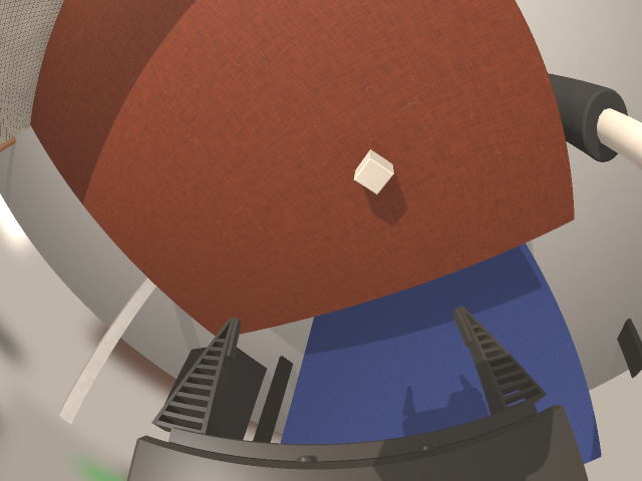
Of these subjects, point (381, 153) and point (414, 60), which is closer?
point (414, 60)

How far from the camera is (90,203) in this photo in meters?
0.40

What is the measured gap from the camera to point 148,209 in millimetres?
374

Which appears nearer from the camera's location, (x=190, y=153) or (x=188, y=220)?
(x=190, y=153)

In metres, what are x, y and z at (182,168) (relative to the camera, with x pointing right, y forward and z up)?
(-0.188, 0.314, 0.097)

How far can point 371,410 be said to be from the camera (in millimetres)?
552

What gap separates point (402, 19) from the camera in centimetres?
17.1

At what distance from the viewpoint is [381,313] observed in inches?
31.16

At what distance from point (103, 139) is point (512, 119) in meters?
0.56

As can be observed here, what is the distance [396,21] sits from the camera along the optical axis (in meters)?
0.17

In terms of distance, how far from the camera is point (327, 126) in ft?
0.83

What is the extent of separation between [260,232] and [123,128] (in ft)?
0.87

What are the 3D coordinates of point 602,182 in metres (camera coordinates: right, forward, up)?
(1.236, 0.659, 0.253)

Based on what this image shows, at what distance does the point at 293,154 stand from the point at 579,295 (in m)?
1.83

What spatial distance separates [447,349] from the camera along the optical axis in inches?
21.97

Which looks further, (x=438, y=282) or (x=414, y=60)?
(x=438, y=282)

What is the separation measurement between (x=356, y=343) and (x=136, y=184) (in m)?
0.70
